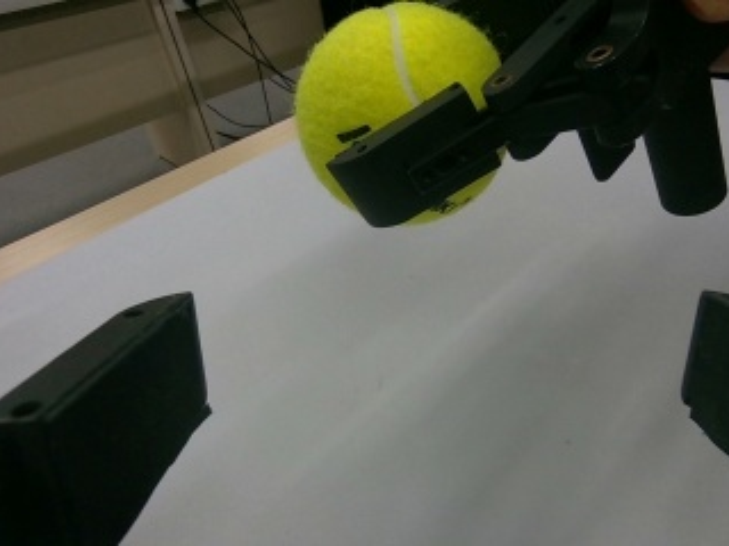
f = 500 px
For this image, determine the depth of the spot at pixel (670,135). Report lengths in cm. Use a full sentence. In this image, the depth of the spot at pixel (670,135) is roughly 16.8 cm.
Estimate how far from the lens the ball at (399,96) is. Report lengths in cm. Use a full sentence. From the viewpoint of this photo, the ball at (399,96) is 13.0 cm away.
From where this photo was taken, how far away is the spot at pixel (215,44) (cm)? Use a full sentence. As far as I can tell, the spot at pixel (215,44) is 145.3 cm from the camera.
